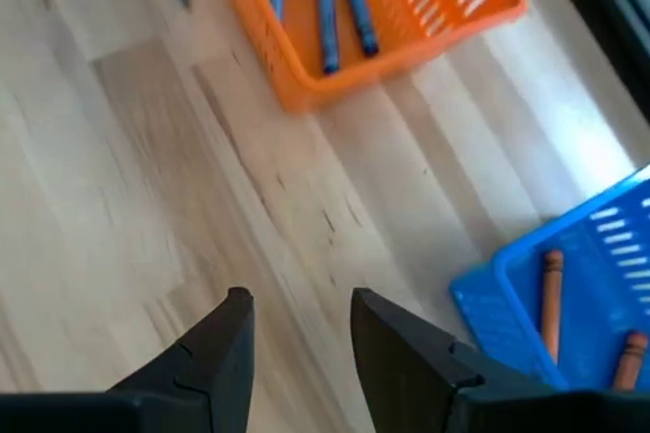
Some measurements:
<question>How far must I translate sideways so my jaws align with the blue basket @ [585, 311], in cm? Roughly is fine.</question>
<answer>16 cm right</answer>
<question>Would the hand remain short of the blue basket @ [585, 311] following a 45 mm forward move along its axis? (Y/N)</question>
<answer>Y</answer>
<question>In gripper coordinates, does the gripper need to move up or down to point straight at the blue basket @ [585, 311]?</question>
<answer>down</answer>
